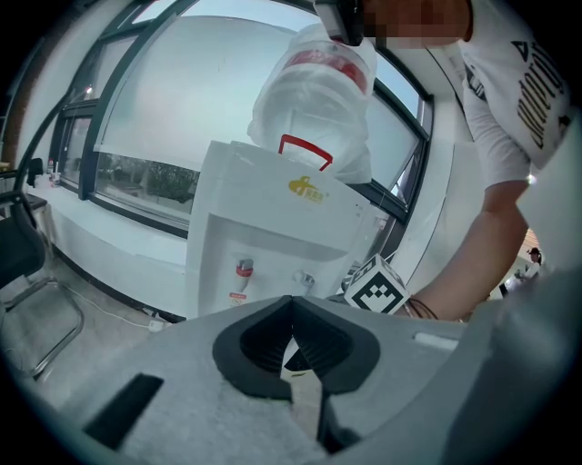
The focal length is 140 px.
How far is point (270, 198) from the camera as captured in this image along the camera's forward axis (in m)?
0.186

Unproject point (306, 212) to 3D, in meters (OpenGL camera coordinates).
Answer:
(0.022, 0.027, -0.201)

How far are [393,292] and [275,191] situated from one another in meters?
0.210

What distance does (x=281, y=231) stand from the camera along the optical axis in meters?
0.202

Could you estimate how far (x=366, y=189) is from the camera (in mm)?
872

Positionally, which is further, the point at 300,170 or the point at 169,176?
the point at 169,176

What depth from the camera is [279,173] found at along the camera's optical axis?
0.178 metres

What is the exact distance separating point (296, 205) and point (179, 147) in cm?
89.5

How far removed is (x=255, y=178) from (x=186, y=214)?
3.333 ft

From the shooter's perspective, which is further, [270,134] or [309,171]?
[270,134]

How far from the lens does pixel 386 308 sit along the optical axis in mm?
146

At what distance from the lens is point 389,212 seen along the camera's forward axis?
3.464 feet

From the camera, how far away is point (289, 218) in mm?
199

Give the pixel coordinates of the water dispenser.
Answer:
(272, 227)

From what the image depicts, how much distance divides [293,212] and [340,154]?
18.5cm

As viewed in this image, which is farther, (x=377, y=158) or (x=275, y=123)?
(x=377, y=158)

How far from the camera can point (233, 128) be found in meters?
0.638

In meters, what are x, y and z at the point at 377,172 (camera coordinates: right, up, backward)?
(0.786, 0.528, -1.073)
